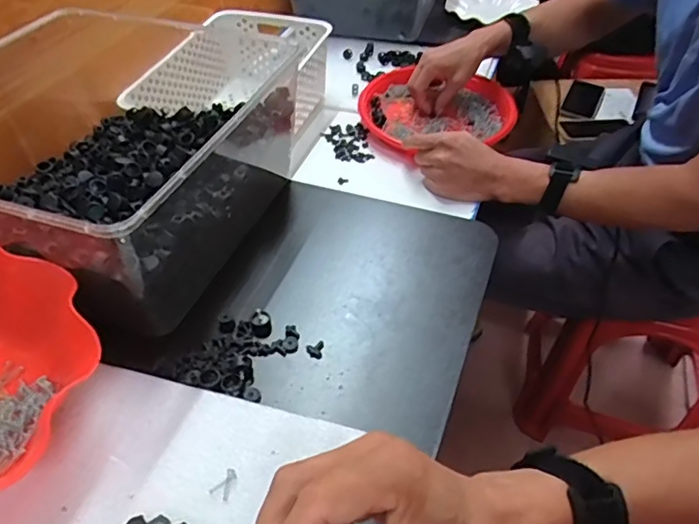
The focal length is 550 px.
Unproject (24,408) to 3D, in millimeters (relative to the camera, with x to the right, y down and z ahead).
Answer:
(-234, 106, 397)

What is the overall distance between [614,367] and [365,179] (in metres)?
0.952

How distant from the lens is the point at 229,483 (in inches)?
14.30

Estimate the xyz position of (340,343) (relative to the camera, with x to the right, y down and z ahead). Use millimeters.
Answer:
(-8, 67, 457)

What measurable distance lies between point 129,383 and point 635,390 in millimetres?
1370

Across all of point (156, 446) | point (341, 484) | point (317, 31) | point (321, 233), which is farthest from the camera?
point (317, 31)

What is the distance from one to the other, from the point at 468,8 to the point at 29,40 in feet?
3.571

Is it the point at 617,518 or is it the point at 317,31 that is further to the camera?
the point at 317,31

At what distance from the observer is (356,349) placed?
0.453m

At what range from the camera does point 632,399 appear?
1.436m

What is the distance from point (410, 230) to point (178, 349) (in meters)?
0.250

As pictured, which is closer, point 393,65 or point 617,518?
point 617,518

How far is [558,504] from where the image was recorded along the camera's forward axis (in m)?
0.296

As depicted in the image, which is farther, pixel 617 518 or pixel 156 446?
pixel 156 446

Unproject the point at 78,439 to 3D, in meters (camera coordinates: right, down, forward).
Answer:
(-0.192, 0.126, 0.392)

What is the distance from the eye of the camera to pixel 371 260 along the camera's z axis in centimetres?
52.2

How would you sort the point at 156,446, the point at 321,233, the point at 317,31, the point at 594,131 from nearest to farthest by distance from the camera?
the point at 156,446 → the point at 321,233 → the point at 317,31 → the point at 594,131

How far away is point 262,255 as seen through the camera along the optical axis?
537 mm

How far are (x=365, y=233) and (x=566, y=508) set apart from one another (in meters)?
0.322

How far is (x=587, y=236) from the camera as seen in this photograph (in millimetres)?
860

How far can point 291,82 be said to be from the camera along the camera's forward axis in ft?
1.826

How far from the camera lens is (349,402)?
0.417m

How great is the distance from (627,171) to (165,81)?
663mm
